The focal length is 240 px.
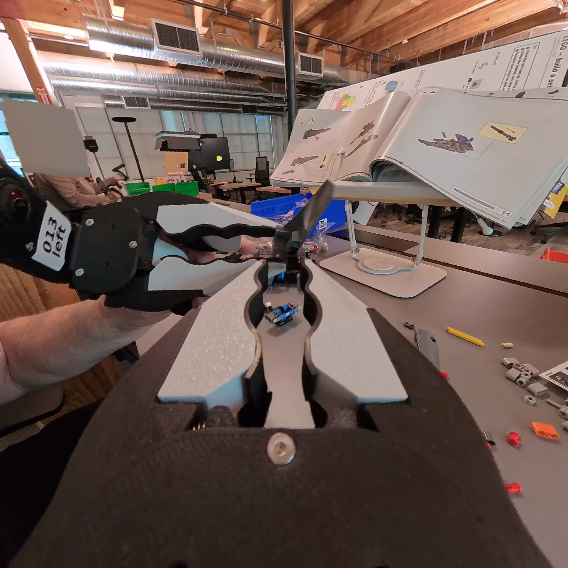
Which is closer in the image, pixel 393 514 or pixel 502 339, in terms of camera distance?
pixel 393 514

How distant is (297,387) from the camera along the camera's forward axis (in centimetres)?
26.4

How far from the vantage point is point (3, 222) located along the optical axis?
12.0 cm

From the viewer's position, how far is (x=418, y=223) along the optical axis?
12.140 ft

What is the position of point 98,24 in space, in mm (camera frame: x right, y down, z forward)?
(-2460, -3441, 3163)

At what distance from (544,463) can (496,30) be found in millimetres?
8150

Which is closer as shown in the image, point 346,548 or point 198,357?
point 346,548

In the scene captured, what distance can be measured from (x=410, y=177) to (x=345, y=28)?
6.23 m

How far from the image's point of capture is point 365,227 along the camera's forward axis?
32.70 inches

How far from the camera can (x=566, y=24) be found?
3.78 m

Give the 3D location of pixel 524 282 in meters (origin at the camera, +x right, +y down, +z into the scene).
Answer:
(0.438, -0.003, 0.433)

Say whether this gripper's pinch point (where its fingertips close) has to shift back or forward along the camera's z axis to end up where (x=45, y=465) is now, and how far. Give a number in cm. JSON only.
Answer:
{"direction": "forward", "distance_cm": 16.3}

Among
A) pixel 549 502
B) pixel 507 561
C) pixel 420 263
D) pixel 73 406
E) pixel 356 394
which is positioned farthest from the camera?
pixel 73 406

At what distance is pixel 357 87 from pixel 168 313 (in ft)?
2.12

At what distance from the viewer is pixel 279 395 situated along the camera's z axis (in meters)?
0.26

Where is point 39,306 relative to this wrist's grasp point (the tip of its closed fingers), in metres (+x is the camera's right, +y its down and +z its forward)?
(-0.572, 0.068, 0.405)

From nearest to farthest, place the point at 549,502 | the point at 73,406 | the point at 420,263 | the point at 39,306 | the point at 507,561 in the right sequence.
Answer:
the point at 507,561 → the point at 549,502 → the point at 420,263 → the point at 39,306 → the point at 73,406

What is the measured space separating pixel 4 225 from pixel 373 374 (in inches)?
7.25

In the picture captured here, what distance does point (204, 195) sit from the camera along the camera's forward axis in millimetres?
1962

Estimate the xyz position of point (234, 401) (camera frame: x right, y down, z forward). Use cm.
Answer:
(-1.4, 3.4, 6.9)

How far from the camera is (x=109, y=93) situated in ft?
16.31

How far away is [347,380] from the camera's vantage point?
0.07m

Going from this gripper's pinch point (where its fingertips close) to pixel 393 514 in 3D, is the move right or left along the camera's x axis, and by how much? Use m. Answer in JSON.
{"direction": "right", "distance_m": 0.018}

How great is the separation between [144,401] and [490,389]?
0.32 meters

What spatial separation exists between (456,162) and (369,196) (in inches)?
5.07

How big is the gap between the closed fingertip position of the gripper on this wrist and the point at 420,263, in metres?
0.48
